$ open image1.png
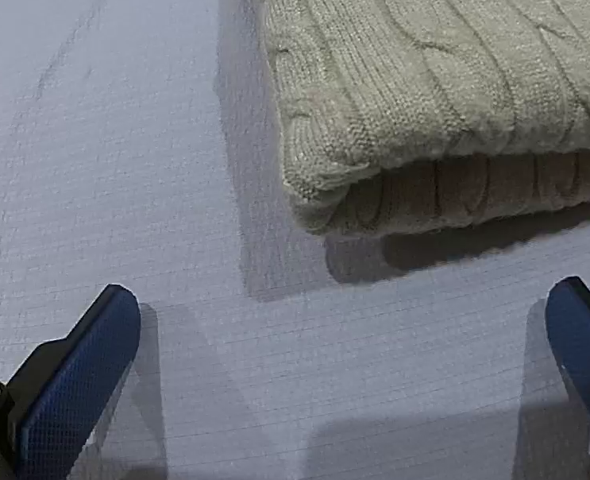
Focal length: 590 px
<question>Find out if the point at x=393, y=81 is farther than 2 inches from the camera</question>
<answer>Yes.</answer>
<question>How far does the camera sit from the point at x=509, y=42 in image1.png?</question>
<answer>About 4.3 inches.</answer>
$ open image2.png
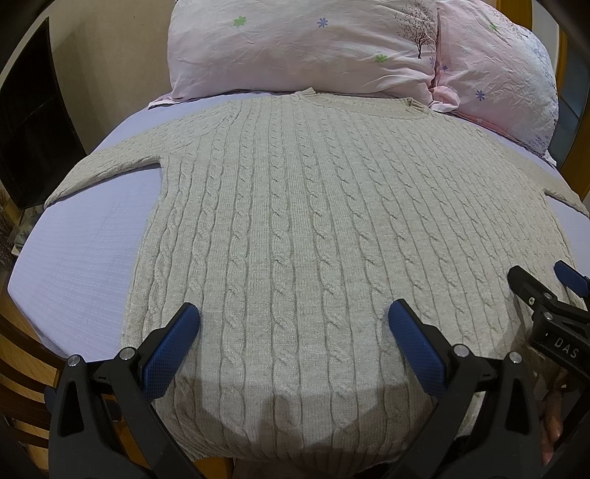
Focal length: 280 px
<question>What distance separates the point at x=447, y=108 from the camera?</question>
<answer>About 13.3 inches.</answer>
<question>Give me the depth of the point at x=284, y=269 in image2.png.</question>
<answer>About 5.0 inches.</answer>
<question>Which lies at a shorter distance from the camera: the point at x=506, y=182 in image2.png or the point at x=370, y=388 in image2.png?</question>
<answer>The point at x=370, y=388 in image2.png.</answer>
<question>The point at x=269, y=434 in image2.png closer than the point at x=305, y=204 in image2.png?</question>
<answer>Yes.</answer>
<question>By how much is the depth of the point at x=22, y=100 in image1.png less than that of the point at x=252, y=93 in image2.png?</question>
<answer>6.3 inches.</answer>
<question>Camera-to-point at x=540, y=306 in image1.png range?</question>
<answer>About 5.2 inches.</answer>
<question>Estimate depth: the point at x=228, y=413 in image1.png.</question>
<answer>About 5.0 inches.</answer>
